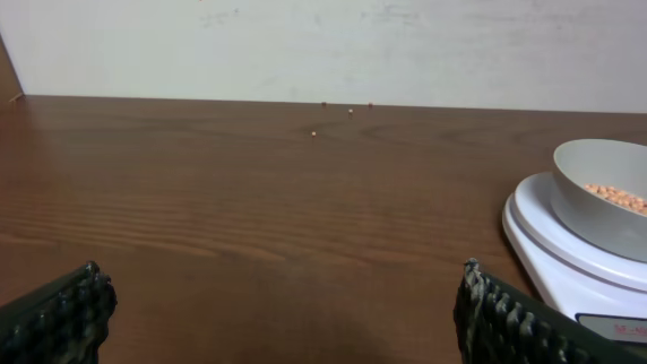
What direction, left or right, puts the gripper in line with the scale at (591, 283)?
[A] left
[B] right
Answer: [B]
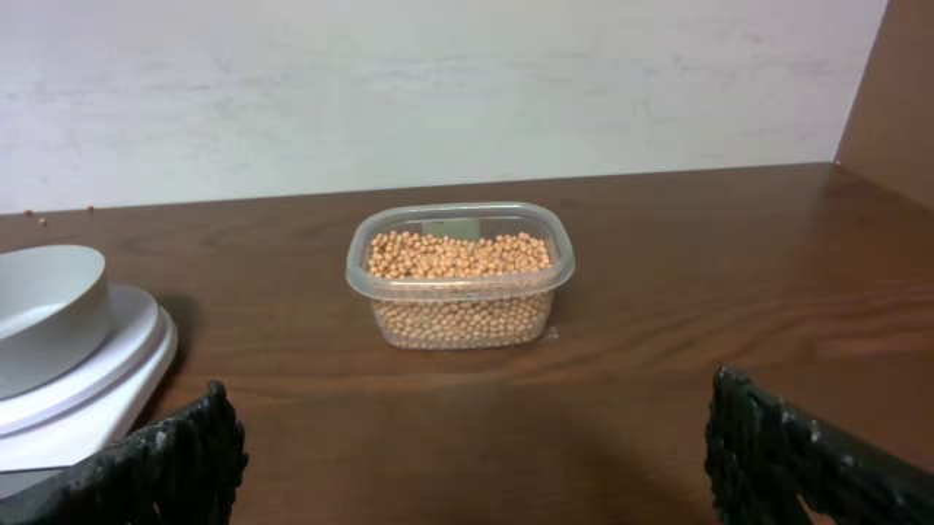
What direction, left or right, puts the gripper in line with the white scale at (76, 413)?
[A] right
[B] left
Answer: [B]
